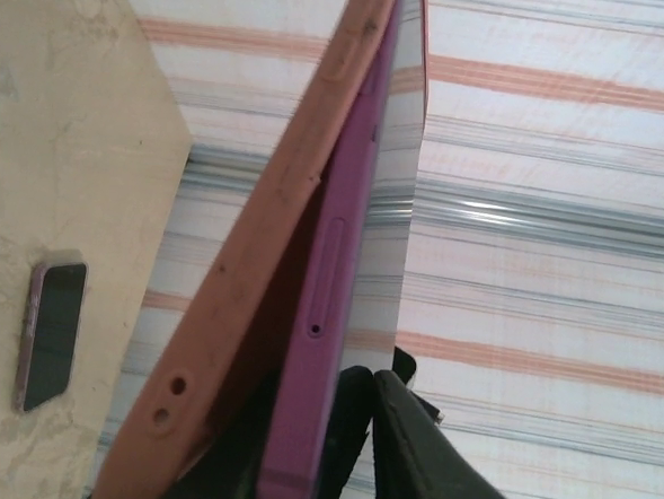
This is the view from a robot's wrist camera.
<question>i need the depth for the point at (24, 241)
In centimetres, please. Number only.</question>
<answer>39.0</answer>
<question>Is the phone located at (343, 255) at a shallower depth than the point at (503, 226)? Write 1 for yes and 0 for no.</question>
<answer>1</answer>
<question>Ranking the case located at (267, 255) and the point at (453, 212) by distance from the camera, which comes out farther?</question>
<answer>point at (453, 212)</answer>
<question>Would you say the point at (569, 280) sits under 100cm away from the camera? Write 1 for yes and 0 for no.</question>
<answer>1</answer>
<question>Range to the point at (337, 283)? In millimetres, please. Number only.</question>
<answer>70</answer>
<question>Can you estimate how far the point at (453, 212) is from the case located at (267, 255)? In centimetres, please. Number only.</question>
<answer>75.9</answer>
